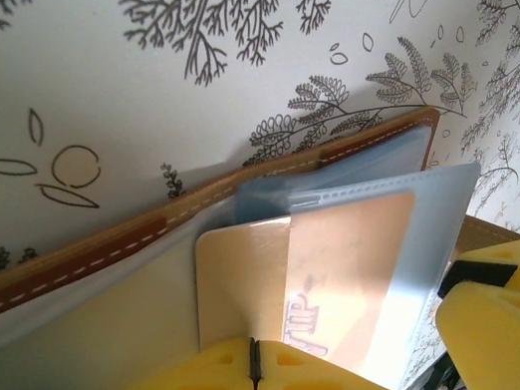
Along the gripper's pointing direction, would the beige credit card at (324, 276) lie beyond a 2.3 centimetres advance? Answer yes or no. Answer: No.
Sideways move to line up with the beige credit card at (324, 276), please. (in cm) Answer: I'd say 1.7 centimetres to the right.
